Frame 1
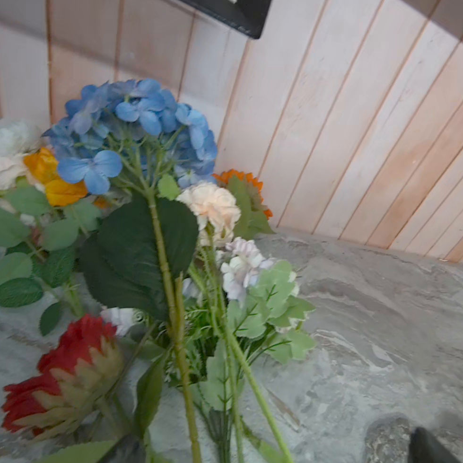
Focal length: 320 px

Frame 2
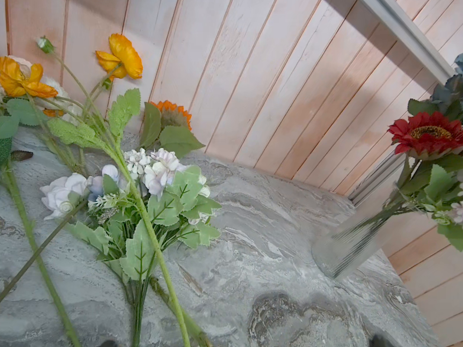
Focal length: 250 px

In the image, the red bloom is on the right.
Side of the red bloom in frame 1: left.
